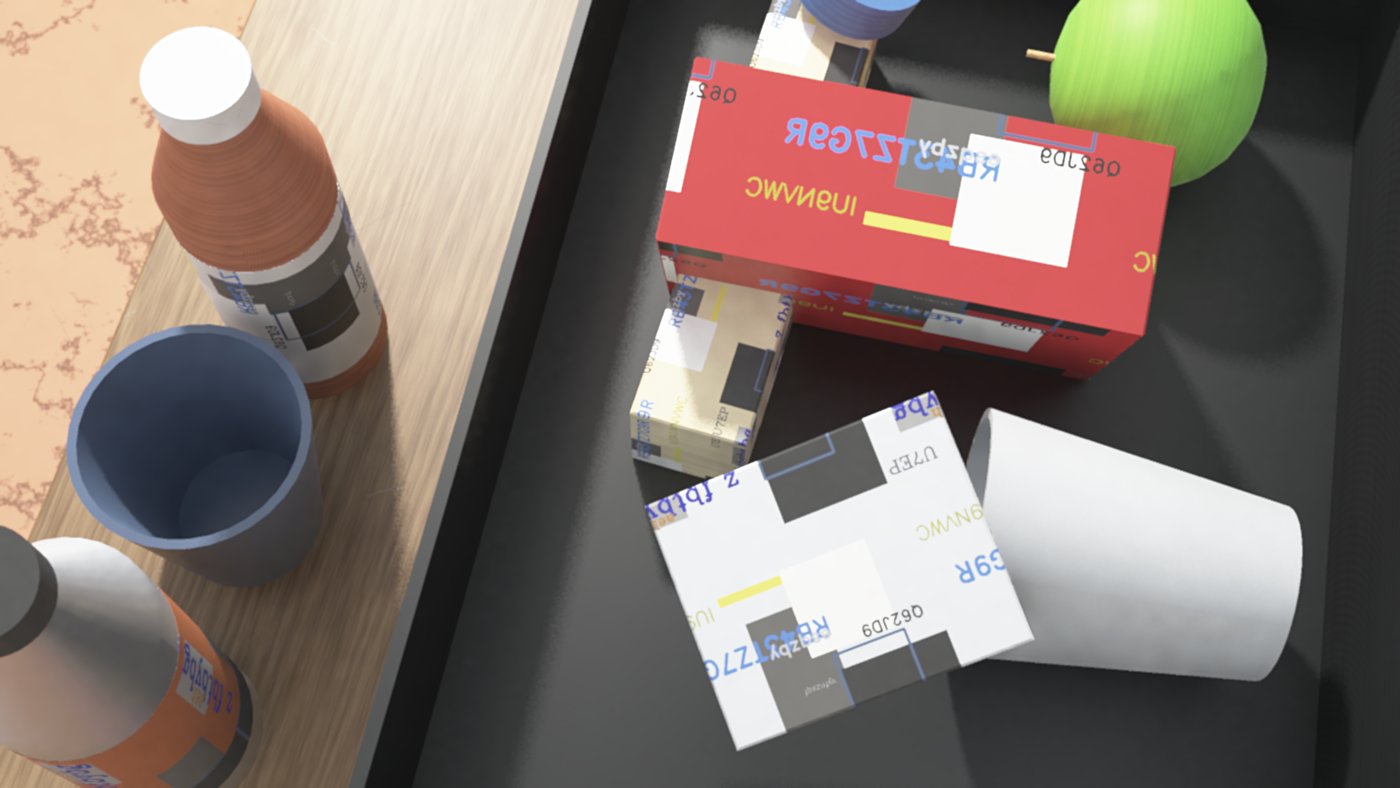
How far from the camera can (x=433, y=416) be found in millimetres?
592

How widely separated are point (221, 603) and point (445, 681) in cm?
8.4

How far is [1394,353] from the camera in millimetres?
549

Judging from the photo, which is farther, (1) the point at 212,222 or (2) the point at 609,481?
(2) the point at 609,481

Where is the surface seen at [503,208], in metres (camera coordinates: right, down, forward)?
(-0.075, -0.071, 0.627)

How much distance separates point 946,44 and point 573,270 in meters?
0.179

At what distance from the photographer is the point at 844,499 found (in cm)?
47.1

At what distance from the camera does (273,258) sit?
498 mm

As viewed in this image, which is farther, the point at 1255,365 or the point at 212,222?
the point at 1255,365

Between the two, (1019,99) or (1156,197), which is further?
(1019,99)

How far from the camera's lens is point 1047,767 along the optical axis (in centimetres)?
54.4

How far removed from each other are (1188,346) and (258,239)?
0.335 metres

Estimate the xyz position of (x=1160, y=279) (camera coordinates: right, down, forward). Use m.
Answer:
(0.173, -0.043, 0.617)

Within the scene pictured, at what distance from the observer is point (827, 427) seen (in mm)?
590

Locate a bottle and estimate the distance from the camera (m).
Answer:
[261,211], 0.481 m

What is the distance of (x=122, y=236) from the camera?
1.326m

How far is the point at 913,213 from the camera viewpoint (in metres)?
0.523

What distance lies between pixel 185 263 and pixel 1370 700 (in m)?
0.439

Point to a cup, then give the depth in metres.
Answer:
(1134, 556), 0.496 metres
